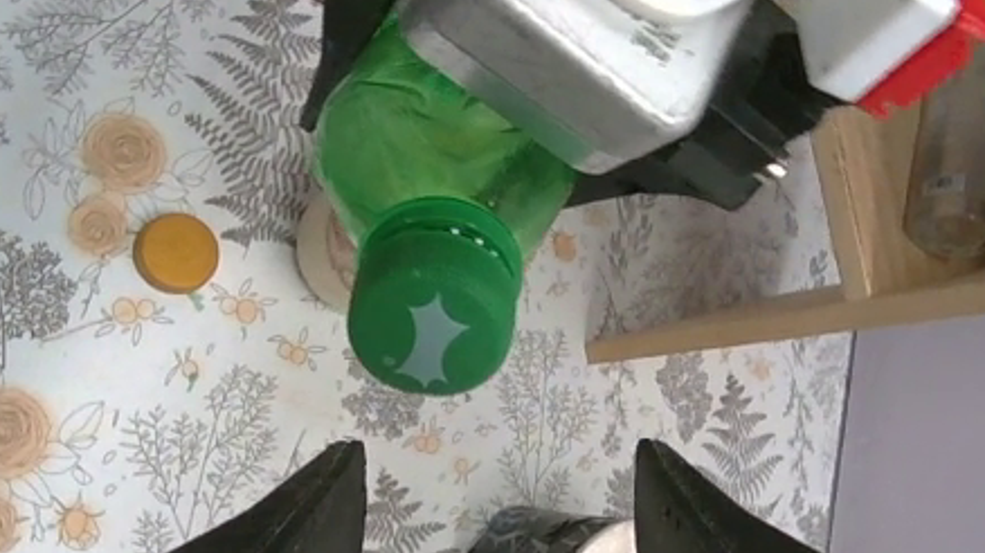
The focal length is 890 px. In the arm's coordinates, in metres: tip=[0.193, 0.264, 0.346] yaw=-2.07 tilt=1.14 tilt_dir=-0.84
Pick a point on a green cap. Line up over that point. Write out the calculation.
Green cap: at (432, 300)
Where the gripper would land: (94, 474)
Offset right in the picture ≈ -0.011 m (measured parallel to the ground, though from here the point appears right of the landing spot)
Offset up in the picture ≈ 0.027 m
Picture right, in the arm's axes = (cos(yaw), sin(yaw)) = (cos(-2.07), sin(-2.07)) = (-0.479, -0.878)
Picture up, in the arm's axes = (-sin(yaw), cos(yaw)) = (0.878, -0.479)
Move = offset right × picture right + offset up × picture up = -0.011 × (-0.479, -0.878) + 0.027 × (0.878, -0.479) = (0.029, -0.003) m
Target = tip + move = (0.193, 0.264) + (0.029, -0.003) = (0.222, 0.261) m
Length of the move = √(0.029² + (-0.003)²) = 0.029 m
Lined up to begin with (within 0.02 m)? 0.029 ≥ 0.02, so no
